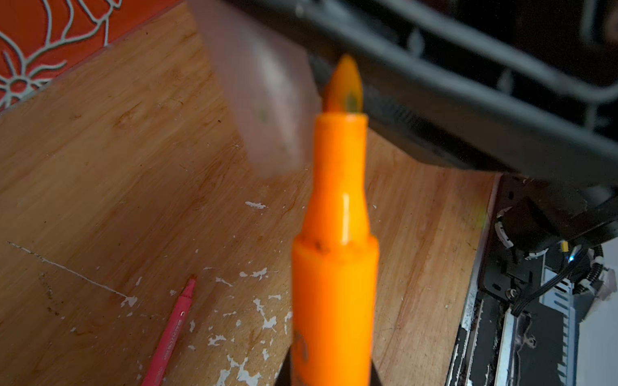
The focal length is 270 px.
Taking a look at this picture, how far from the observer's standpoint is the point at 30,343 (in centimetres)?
29.4

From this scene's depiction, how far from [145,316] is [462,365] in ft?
1.090

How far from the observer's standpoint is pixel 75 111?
0.456m

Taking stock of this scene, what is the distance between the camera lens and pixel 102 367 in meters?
0.285

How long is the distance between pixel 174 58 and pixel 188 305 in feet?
1.413

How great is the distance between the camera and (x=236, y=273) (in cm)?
33.6

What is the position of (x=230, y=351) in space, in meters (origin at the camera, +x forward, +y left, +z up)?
(0.294, 0.084, -0.160)

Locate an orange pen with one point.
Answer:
[334,296]

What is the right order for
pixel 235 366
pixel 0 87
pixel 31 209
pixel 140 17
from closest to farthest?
pixel 235 366
pixel 31 209
pixel 0 87
pixel 140 17

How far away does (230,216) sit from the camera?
14.69 inches

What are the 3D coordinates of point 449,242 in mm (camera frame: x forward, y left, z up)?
(364, -194, -64)

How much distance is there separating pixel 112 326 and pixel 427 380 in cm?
34.6

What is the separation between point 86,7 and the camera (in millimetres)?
516

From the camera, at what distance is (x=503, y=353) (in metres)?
0.299

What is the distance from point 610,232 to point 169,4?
830 millimetres

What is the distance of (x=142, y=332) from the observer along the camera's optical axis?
0.989 ft

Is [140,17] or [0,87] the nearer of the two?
[0,87]

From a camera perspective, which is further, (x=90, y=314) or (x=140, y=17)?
(x=140, y=17)

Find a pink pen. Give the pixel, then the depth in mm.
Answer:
(166,346), 288 mm
